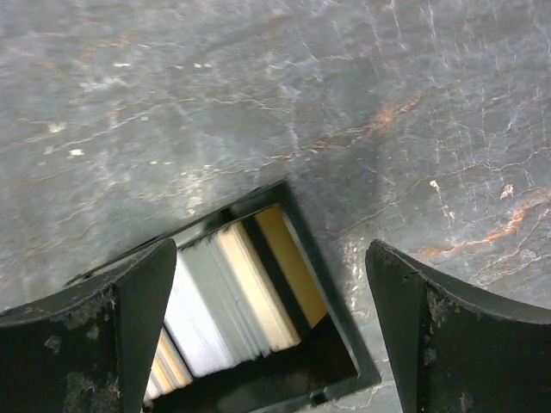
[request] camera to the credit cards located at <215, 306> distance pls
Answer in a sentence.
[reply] I'd estimate 216 mm.
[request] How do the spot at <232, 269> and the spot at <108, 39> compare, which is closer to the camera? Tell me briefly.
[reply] The spot at <232, 269>.
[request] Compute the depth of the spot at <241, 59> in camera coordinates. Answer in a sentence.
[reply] Its depth is about 235 mm.
